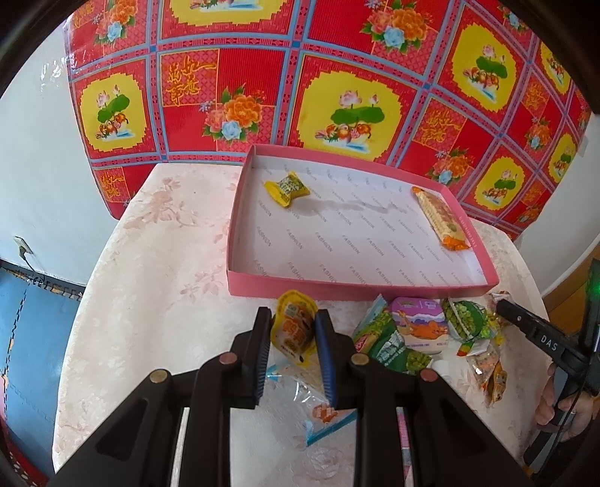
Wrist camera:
the spot at pixel (295, 253) observed depth: 19.3 cm.
the spot at pixel (458, 228) depth from viewpoint: 23.0 cm.
viewer distance to the spot at pixel (167, 295): 15.1 cm.
